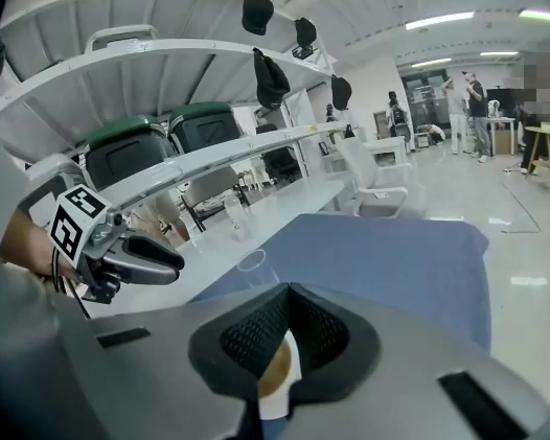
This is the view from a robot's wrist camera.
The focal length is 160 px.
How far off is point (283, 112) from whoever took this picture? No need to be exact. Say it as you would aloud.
one hundred forty-eight centimetres

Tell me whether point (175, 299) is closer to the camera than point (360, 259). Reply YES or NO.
NO

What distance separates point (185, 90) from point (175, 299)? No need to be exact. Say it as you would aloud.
one hundred two centimetres

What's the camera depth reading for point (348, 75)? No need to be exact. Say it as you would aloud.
three hundred fourteen centimetres

